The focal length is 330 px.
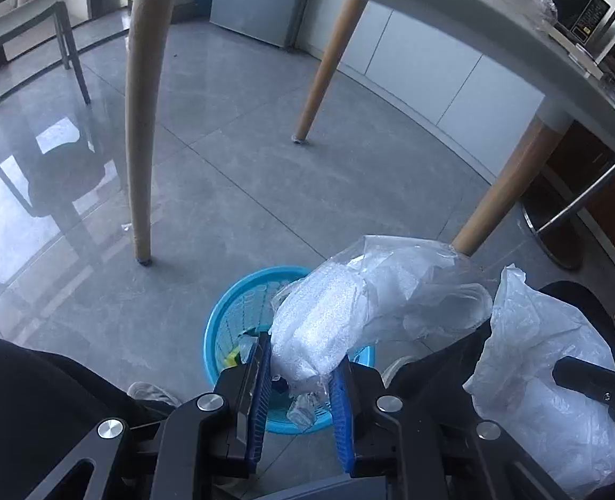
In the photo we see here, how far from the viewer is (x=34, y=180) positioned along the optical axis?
752 millimetres

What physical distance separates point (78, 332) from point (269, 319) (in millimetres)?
458

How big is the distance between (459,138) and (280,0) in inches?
39.11

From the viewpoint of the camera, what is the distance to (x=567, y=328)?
141mm

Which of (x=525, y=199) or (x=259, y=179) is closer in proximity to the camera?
(x=259, y=179)

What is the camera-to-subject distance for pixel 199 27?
4.556ft

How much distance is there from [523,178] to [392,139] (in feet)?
2.924

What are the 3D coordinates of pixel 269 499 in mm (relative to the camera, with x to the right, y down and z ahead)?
(-31, 214, 221)

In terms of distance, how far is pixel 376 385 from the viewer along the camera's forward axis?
3.40 inches

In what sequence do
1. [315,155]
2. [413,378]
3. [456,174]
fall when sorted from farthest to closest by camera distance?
[456,174] > [315,155] > [413,378]

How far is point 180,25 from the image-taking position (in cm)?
137.2

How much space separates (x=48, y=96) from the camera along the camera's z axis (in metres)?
0.937

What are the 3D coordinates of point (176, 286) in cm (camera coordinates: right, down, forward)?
(-30.8, 8.5, 72.5)

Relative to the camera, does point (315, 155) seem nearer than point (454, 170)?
Yes

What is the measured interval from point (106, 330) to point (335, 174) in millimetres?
795

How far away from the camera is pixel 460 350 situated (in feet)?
1.512

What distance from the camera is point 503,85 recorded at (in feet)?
3.083

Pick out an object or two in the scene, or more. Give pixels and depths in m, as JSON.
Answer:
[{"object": "blue basket", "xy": [222, 306], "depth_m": 0.482}]
